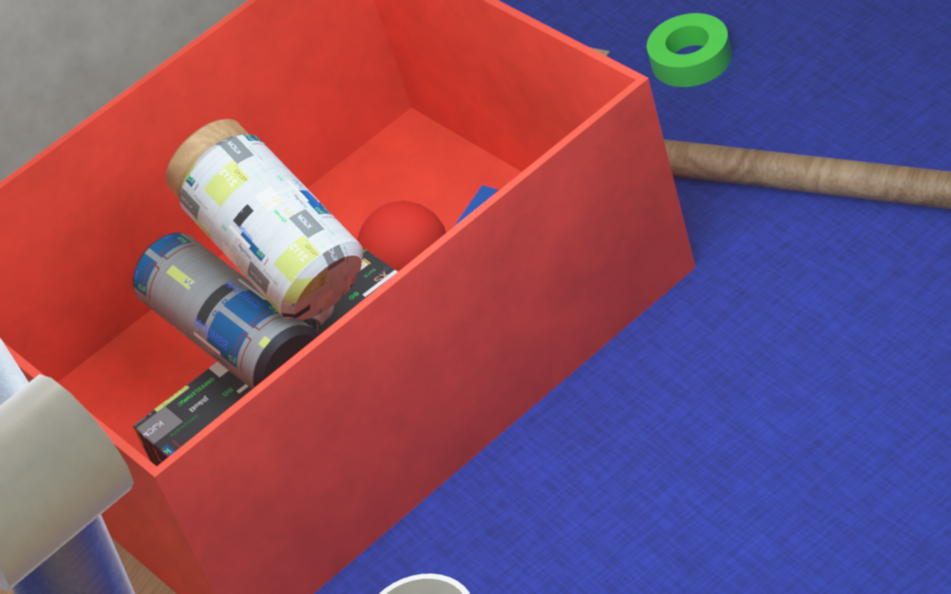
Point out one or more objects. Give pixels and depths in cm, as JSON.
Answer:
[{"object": "jar", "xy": [264, 220], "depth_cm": 149.7}]

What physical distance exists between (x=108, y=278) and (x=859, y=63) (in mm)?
553

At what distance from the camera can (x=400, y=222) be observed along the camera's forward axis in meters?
1.652

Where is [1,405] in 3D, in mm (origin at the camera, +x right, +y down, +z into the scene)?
(-192, 44, 996)

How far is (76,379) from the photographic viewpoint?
5.615ft

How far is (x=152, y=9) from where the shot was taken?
2.242 meters

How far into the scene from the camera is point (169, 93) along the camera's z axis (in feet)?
5.479

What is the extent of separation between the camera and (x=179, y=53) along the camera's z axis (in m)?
1.664

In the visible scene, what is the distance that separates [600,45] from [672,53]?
0.075m

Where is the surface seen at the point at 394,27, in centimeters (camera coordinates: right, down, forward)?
(-5.8, -19.4, 176.2)

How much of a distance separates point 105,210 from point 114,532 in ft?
0.760

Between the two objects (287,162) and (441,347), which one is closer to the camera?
(441,347)

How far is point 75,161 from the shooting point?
5.383ft

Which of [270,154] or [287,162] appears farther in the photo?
[287,162]

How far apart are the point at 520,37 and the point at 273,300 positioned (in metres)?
0.259

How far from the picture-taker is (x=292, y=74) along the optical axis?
1.738 m

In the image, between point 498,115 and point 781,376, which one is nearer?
point 781,376

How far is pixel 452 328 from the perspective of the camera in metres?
1.508
